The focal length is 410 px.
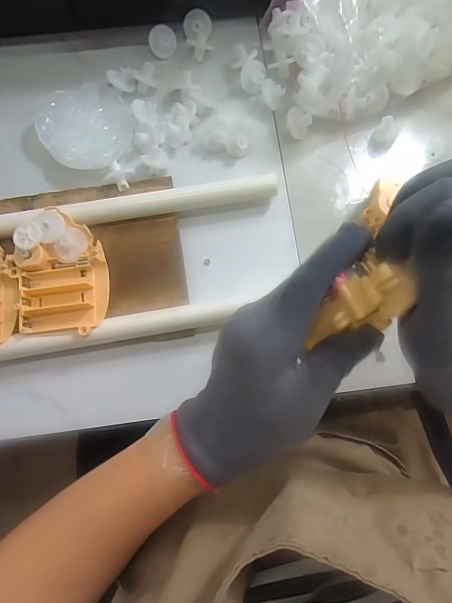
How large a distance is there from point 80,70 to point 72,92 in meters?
0.031

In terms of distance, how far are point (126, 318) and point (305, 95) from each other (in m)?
0.254

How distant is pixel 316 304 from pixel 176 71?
31.3cm

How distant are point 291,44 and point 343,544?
1.296 feet

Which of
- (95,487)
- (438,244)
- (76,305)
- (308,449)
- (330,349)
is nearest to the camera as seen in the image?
(438,244)

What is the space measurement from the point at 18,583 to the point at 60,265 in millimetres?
216

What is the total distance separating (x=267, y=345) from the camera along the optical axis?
20.3 centimetres

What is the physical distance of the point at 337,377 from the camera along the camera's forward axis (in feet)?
0.721

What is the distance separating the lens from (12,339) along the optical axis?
32.6cm

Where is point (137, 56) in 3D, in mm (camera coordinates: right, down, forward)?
(-87, -239, 398)

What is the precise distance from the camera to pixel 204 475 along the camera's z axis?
0.745 feet

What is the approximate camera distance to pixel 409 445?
0.441 metres

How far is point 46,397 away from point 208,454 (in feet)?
0.606

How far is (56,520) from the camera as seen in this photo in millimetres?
245

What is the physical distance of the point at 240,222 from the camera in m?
0.376

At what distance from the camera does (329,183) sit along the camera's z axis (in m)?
0.388

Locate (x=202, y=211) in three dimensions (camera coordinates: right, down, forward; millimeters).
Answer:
(-22, -83, 377)

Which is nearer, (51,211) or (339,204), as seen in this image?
(51,211)

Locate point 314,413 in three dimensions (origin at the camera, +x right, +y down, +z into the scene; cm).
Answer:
(4.7, 6.0, 21.8)

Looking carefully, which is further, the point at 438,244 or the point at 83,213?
the point at 83,213

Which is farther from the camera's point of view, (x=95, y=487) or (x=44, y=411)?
(x=44, y=411)

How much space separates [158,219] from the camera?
1.211 feet

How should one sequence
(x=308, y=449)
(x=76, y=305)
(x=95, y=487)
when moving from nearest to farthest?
(x=95, y=487)
(x=76, y=305)
(x=308, y=449)
